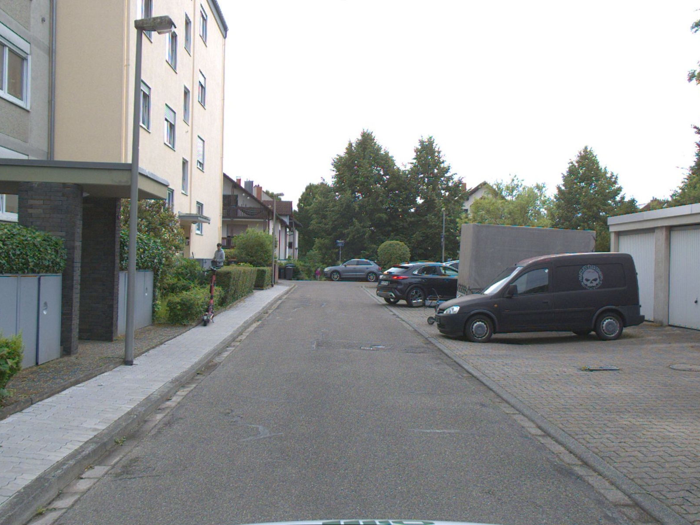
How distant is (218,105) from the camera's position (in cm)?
3647

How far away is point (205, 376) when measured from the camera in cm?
951

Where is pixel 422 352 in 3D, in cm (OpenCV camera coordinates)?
(126, 148, 1221)

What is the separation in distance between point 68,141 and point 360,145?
38.0 meters

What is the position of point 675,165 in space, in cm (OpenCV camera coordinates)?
(1176, -334, 2566)

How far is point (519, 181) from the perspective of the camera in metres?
41.6

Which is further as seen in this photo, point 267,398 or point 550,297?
point 550,297

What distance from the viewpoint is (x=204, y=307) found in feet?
52.2

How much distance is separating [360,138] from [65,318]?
4781 cm

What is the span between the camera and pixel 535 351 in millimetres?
12599

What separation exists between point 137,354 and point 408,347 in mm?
4845

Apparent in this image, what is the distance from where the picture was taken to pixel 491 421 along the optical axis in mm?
6822

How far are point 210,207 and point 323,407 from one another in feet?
93.0

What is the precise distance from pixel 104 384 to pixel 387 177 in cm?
4920

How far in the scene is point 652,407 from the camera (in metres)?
7.56

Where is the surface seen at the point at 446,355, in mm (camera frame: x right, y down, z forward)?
(1636, 1497, 11989)

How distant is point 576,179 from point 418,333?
4510 centimetres

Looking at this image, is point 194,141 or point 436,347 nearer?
point 436,347

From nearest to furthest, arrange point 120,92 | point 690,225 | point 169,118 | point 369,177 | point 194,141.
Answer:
point 690,225
point 120,92
point 169,118
point 194,141
point 369,177

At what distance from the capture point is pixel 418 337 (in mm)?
14356

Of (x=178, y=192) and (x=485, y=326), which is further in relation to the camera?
(x=178, y=192)

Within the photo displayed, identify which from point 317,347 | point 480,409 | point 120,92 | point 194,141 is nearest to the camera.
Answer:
point 480,409

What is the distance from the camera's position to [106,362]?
9.35 m
